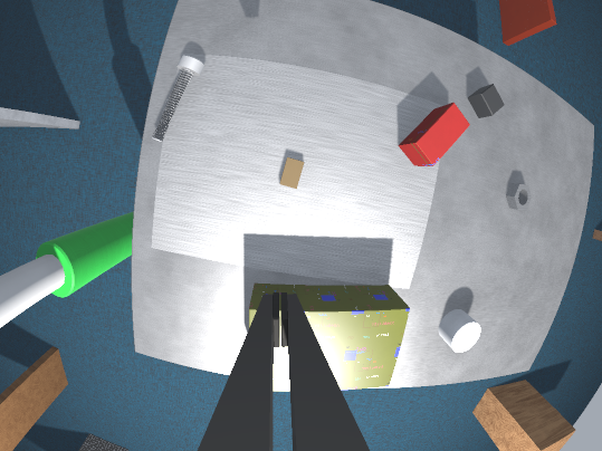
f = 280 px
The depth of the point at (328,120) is 317 mm.
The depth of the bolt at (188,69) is 271 mm.
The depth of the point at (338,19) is 291 mm.
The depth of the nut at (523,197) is 348 mm.
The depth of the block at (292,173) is 316 mm.
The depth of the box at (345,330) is 294 mm.
